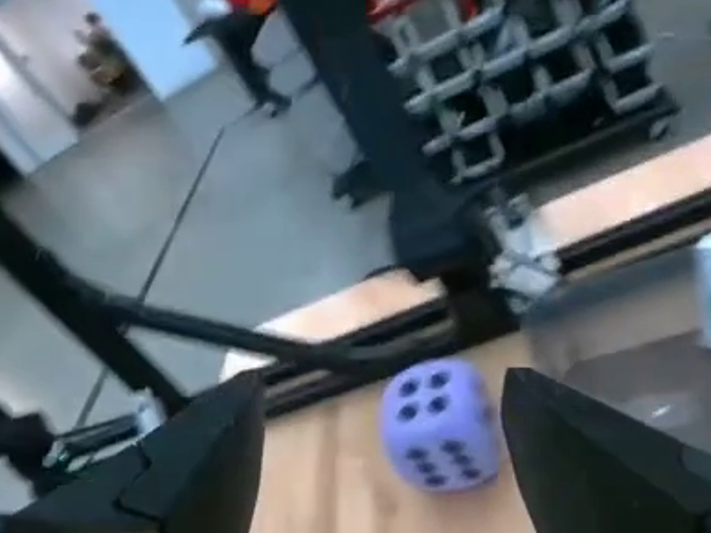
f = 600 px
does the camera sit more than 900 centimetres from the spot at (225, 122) No.
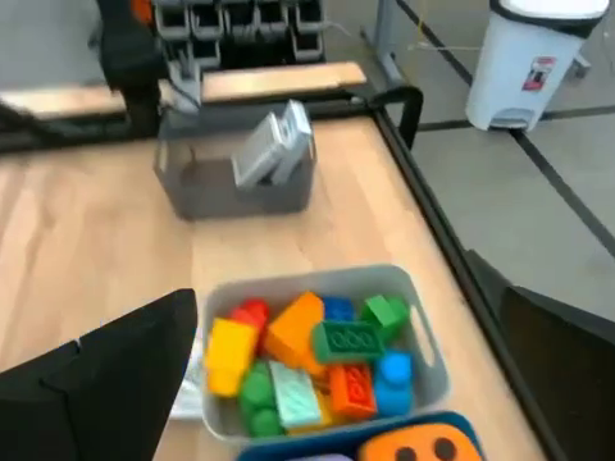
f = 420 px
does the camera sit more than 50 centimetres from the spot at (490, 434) No.
